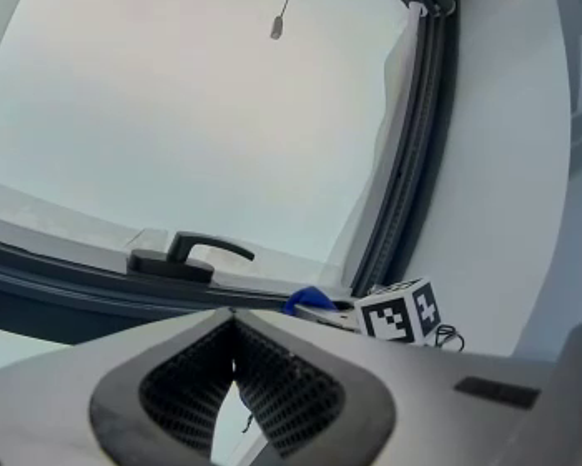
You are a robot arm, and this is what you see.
The point at column 150, row 49 appears at a camera distance of 22.0 cm.
The estimated distance from the point at column 34, row 297 to the point at column 268, row 52 is 43.6 cm.
Between the point at column 431, row 307 and the point at column 34, row 297, the one lying at greater depth is the point at column 431, row 307.
The photo places the point at column 268, row 52 at a depth of 31.2 cm.
The point at column 17, row 195 sits 18.5 cm from the camera.
The distance between the camera and the point at column 55, row 272 comes out to 19.7 cm.
The range from the camera to the point at column 50, row 142 is 19.1 cm.
